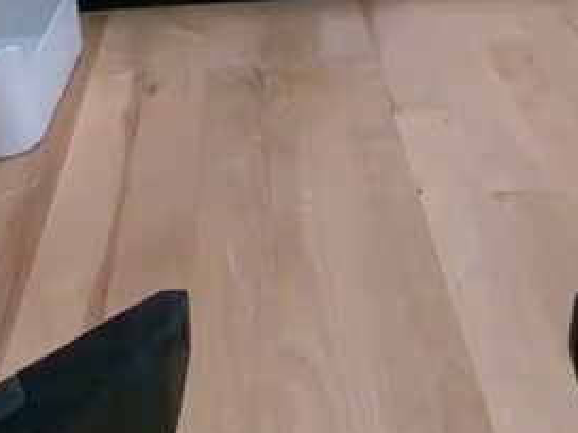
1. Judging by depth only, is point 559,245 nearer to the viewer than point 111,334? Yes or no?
No
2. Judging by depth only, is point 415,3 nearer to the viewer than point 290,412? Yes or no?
No
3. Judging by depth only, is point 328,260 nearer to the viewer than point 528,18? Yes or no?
Yes
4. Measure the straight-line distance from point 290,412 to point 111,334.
About 25.2 cm.
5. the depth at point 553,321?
Close to 35.7 cm.
